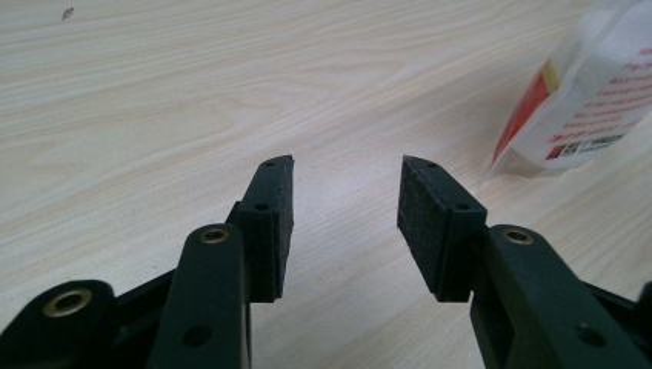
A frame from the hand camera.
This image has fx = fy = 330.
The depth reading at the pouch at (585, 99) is 5.0 inches.
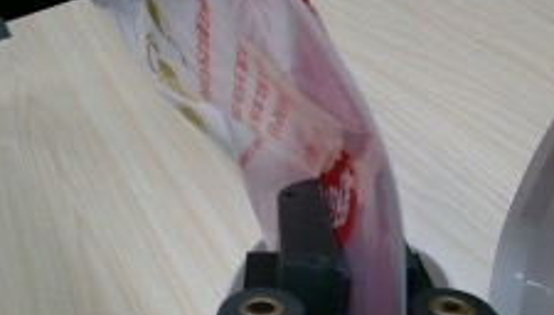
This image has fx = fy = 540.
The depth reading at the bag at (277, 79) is 4.7 inches.
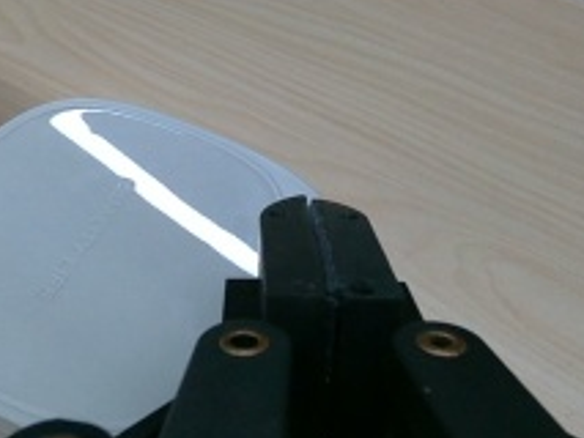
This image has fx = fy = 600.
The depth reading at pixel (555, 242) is 10.7 inches.
